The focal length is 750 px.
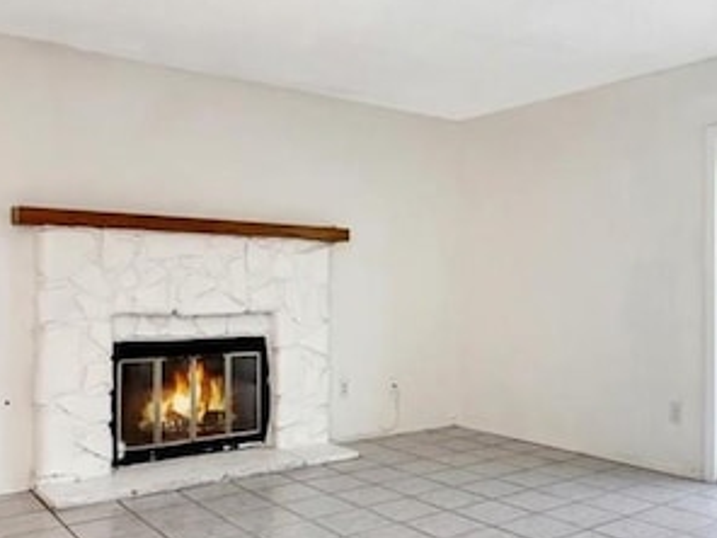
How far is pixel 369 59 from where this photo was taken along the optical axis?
173 inches

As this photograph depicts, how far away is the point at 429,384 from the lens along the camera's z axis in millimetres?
5665

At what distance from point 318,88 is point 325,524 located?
2.88 m

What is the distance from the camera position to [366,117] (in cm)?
549

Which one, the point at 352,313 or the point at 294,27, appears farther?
the point at 352,313

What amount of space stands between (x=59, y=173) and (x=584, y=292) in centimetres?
318

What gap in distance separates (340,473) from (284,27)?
2.44 m

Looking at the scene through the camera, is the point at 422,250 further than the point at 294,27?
Yes

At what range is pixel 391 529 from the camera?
10.8 ft

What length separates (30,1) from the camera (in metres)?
3.69

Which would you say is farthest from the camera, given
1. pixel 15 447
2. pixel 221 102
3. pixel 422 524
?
pixel 221 102

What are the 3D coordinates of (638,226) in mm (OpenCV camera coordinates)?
(1710, -254, 4457)

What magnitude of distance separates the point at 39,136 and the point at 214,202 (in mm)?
1010

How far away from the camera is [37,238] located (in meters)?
4.20

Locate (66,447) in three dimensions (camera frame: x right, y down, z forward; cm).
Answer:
(-155, 97, 413)

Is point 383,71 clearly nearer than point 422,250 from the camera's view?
Yes

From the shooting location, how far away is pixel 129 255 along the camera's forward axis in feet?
14.5

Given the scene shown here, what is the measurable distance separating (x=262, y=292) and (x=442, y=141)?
194 cm

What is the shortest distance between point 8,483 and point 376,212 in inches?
114

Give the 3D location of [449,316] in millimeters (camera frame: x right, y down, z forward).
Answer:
(721, 377, 5788)

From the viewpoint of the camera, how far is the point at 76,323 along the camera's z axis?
4212 millimetres

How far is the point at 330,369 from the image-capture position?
205 inches

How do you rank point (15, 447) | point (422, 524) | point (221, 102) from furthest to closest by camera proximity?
point (221, 102), point (15, 447), point (422, 524)
